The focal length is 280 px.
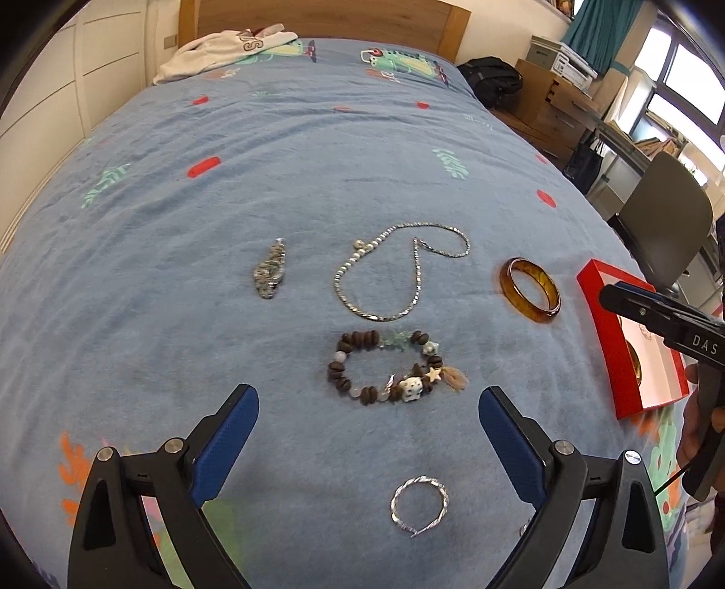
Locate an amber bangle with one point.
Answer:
(529, 290)

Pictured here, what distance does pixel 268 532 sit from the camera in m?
0.117

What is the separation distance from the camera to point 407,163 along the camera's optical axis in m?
0.338

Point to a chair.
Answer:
(666, 217)

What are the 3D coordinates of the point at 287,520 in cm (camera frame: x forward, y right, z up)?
(12.3, -4.7, -12.4)

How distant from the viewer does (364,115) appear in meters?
0.423

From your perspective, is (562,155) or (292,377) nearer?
(292,377)

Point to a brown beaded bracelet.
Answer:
[389,372]

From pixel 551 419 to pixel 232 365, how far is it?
0.246 metres

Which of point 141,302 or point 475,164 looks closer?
point 141,302

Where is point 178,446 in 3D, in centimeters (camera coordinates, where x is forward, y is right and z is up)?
(6.0, -5.5, -4.0)

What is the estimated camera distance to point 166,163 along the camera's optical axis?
0.866 ft

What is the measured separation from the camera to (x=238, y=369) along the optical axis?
0.539ft

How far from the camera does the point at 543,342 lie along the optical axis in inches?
8.60

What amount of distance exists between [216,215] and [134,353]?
14.7cm

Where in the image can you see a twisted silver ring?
(418,504)

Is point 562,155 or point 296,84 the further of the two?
point 562,155

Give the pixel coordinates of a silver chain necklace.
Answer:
(399, 271)

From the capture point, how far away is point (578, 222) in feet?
1.293

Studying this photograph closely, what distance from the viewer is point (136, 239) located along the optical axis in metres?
0.194

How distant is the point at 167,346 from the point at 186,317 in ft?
0.086

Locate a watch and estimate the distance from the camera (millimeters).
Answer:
[270, 270], 206 millimeters

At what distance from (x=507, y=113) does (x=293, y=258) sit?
1.786 meters
